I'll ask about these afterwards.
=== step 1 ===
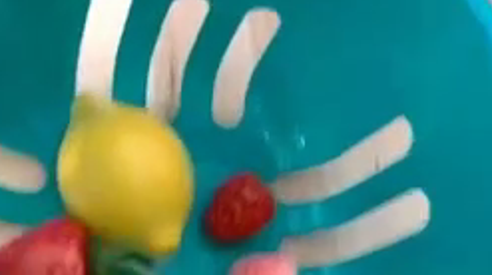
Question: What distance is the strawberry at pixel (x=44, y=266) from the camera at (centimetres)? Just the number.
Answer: 19.9

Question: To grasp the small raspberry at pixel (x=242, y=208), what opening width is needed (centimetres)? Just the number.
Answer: 2.9

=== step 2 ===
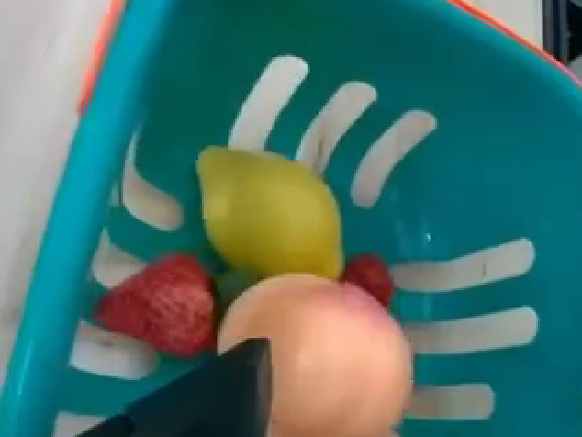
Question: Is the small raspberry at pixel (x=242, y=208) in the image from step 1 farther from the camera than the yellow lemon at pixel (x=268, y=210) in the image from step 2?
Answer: yes

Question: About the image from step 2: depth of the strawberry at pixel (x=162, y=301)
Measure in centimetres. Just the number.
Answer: 18.2

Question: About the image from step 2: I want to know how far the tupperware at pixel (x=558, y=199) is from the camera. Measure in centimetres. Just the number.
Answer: 21.5

